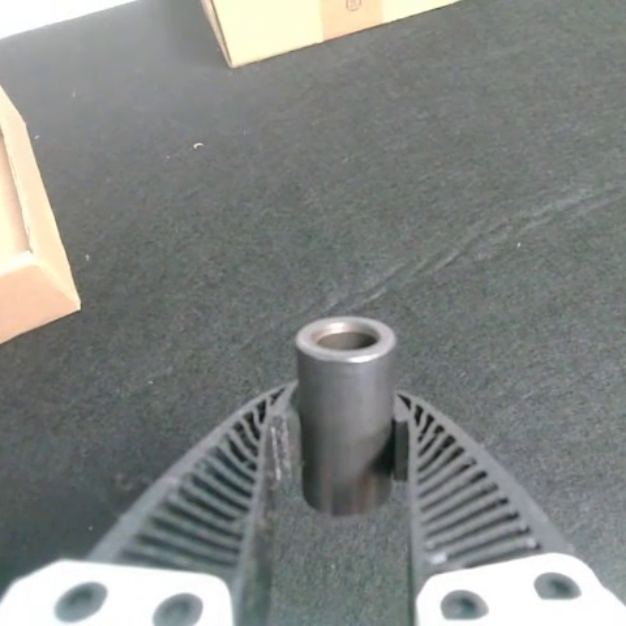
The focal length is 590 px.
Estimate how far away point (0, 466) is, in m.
0.239
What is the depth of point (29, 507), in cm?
22.9
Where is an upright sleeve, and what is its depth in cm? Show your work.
Pixel: (346, 451)
Opposite edges: (299, 416), (393, 416)
Apparent size = 393 - 299 = 94 px
Physical size ≈ 1.9 cm
Depth = focal length × physical size / apparent size = 590 × 1.9 / 94 = 11.9 cm
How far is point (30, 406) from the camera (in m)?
0.252
